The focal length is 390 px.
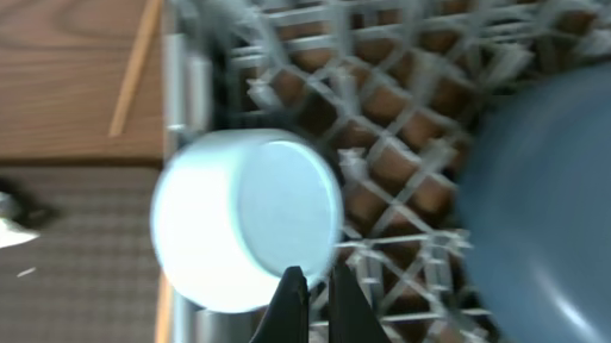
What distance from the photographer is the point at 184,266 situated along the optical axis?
8.41 inches

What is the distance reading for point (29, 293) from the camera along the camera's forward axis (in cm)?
34.7

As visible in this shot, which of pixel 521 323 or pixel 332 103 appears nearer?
pixel 521 323

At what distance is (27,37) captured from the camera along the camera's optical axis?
0.399 meters

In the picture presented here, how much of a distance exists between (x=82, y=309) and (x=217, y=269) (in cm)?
20.0

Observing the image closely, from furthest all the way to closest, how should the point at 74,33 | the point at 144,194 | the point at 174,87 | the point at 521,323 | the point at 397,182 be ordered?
the point at 74,33 → the point at 144,194 → the point at 397,182 → the point at 174,87 → the point at 521,323

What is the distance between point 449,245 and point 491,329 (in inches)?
2.52

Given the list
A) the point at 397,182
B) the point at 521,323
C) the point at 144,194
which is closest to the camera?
the point at 521,323

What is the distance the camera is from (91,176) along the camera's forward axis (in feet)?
1.159

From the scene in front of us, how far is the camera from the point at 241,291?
0.214 m

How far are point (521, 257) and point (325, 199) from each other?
0.114m

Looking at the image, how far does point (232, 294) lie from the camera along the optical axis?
21.7 cm

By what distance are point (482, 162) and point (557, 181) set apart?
39mm

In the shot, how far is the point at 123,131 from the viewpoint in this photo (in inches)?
14.20

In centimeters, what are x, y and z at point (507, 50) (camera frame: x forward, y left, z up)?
(28.8, -15.7, 9.4)

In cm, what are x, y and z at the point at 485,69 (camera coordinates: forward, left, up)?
(29.9, -14.4, 8.1)

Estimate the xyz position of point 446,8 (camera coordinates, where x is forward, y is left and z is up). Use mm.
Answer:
(315, -119, 137)

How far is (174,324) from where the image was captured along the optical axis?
0.224 m

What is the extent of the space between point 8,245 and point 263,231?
285 millimetres

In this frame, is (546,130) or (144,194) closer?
(546,130)

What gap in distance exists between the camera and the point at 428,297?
279 mm

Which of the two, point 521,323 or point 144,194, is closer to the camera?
point 521,323

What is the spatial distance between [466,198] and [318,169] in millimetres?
91
